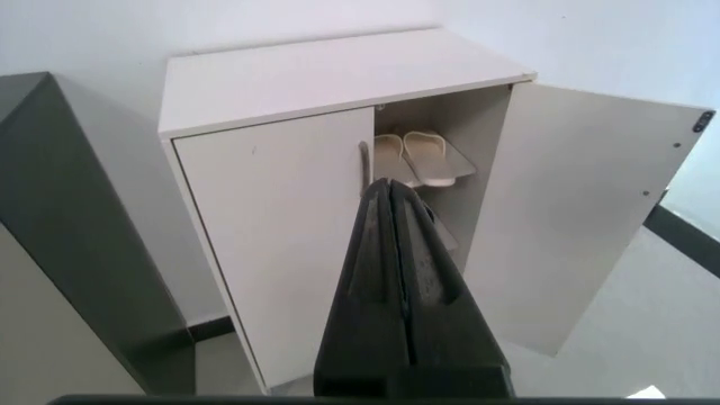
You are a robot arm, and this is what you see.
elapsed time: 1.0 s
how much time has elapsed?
1.0 s
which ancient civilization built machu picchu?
machu picchu was built by the inca.
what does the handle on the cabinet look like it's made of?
it looks like it's made of metal.
Give me the depth of the surface at (x=68, y=138). (Unit: centimeters)
56.8 centimetres.
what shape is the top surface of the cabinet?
a flat rectangle
If you stretched a string from the surface at (x=675, y=323) straight to the closed door at (x=281, y=225), how long would it be (centimeters)?
121.9 centimetres.
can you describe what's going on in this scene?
a white two-door cabinet stands against a white wall, with its right door swung open and a pair of light-coloured slippers on a shelf inside. a dark gripper reaches in from the bottom of the view, and there's a dark grey piece of furniture on the left.
